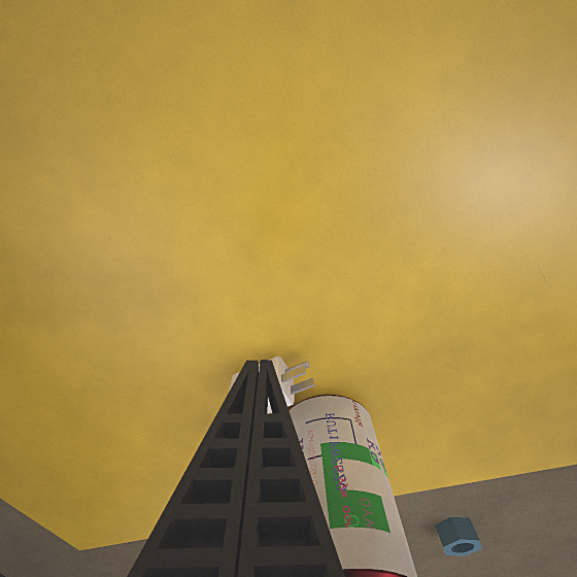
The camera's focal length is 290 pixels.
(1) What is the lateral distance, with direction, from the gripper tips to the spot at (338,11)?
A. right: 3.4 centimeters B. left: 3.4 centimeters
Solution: A
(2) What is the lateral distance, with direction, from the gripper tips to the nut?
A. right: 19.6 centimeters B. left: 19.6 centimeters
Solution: A
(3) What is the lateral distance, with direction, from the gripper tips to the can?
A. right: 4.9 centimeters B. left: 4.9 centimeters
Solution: A
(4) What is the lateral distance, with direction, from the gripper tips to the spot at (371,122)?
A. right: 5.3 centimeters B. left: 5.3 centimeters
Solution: A
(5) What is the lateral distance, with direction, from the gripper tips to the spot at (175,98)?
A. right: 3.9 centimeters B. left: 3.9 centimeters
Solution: B
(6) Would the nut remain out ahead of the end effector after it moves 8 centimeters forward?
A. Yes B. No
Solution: B
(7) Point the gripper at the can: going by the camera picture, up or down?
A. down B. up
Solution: A
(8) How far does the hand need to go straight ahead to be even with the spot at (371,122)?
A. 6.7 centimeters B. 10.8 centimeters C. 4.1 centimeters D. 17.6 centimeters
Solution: A
